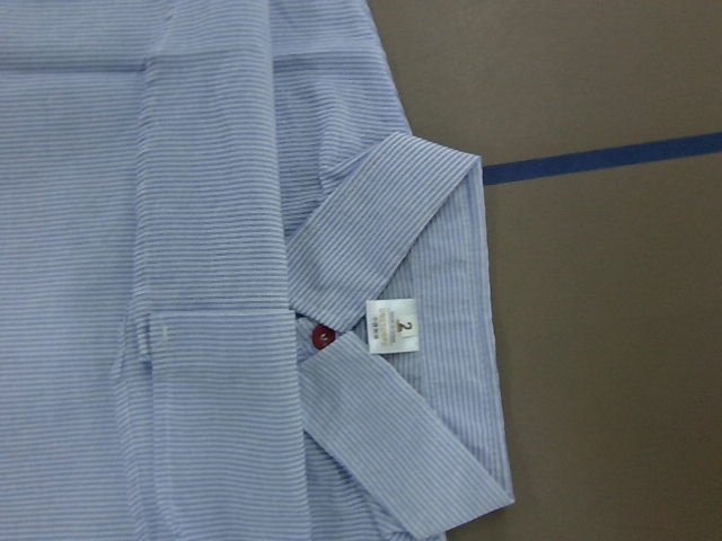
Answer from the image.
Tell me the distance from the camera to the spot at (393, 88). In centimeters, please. 26.0
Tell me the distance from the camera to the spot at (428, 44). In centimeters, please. 26.6
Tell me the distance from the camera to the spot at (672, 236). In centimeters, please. 25.2
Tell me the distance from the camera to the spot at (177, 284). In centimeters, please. 24.1
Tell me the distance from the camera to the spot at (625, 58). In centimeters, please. 26.1
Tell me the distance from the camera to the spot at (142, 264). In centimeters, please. 24.4
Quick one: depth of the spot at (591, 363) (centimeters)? 24.8
